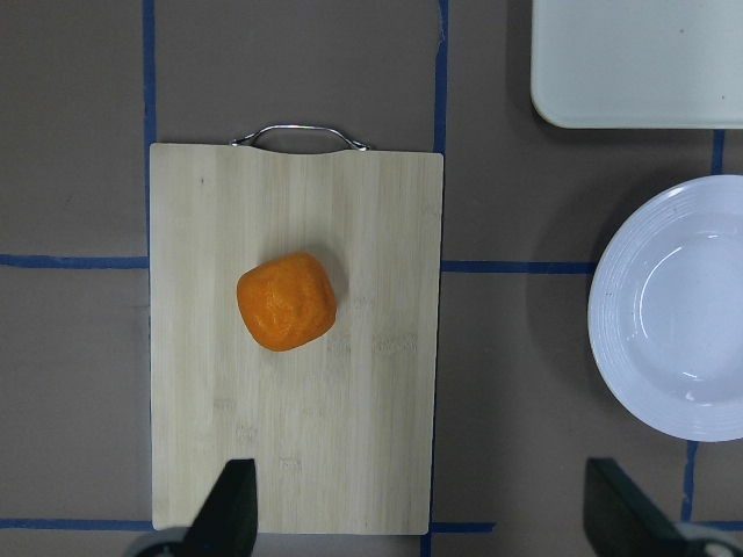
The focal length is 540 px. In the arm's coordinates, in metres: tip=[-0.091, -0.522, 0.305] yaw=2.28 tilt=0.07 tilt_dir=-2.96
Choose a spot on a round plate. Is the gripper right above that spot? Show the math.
Round plate: pixel (666, 289)
Where the gripper would land: (380, 327)
Error right in the picture ≈ 0.249 m
Error up in the picture ≈ 0.028 m
Picture right, in the arm's axes = (cos(yaw), sin(yaw)) = (cos(2.28), sin(2.28)) = (-0.651, 0.759)
Picture up, in the arm's axes = (-sin(yaw), cos(yaw)) = (-0.759, -0.651)
Move = error right × picture right + error up × picture up = 0.249 × (-0.651, 0.759) + 0.028 × (-0.759, -0.651) = (-0.183, 0.171) m
Target = tip + move = (-0.091, -0.522) + (-0.183, 0.171) = (-0.274, -0.351) m
Length of the move = √((-0.183)² + 0.171²) = 0.250 m
Lined up (within 0.02 m)? 0.250 ≥ 0.02, so no
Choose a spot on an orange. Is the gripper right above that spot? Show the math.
Orange: pixel (285, 295)
Where the gripper would land: (380, 327)
Error right in the picture ≈ -0.071 m
Error up in the picture ≈ 0.036 m
Picture right, in the arm's axes = (cos(yaw), sin(yaw)) = (cos(2.28), sin(2.28)) = (-0.651, 0.759)
Picture up, in the arm's axes = (-sin(yaw), cos(yaw)) = (-0.759, -0.651)
Move = error right × picture right + error up × picture up = -0.071 × (-0.651, 0.759) + 0.036 × (-0.759, -0.651) = (0.019, -0.077) m
Target = tip + move = (-0.091, -0.522) + (0.019, -0.077) = (-0.072, -0.599) m
Length of the move = √(0.019² + (-0.077)²) = 0.079 m
Lined up (within 0.02 m)? 0.079 ≥ 0.02, so no
